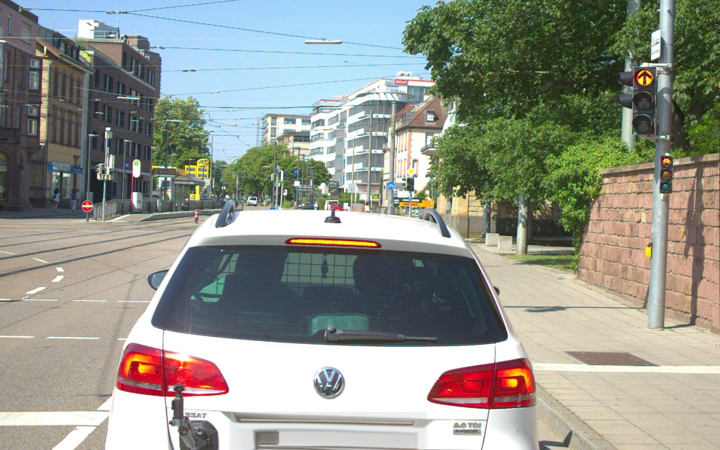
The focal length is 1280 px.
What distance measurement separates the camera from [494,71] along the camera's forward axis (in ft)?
101

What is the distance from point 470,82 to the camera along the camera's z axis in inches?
1183

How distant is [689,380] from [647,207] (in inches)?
354

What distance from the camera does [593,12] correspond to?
2487 cm

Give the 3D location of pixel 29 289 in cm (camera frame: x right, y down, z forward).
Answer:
(-500, 104, 1958)

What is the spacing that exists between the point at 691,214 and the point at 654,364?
5506mm

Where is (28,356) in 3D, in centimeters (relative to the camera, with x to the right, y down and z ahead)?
(-298, 122, 1165)

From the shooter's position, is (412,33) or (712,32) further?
(412,33)

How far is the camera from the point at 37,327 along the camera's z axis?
46.3 ft

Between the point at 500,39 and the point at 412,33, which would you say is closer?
the point at 500,39

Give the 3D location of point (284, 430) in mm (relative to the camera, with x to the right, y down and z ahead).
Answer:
(-261, 744, 4576)

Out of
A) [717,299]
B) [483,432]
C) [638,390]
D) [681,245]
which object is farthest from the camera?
[681,245]

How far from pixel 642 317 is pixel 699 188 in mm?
2017

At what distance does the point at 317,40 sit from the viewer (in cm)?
5883

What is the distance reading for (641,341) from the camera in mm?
14265

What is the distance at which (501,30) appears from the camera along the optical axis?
26.1 metres

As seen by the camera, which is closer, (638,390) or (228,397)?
(228,397)

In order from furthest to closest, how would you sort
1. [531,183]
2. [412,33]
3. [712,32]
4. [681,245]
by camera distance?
1. [531,183]
2. [412,33]
3. [712,32]
4. [681,245]

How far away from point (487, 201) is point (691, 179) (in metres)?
42.8

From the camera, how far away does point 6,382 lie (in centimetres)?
1003

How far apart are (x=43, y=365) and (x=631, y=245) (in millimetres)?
11773

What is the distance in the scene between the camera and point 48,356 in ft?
38.2

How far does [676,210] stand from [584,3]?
27.0ft
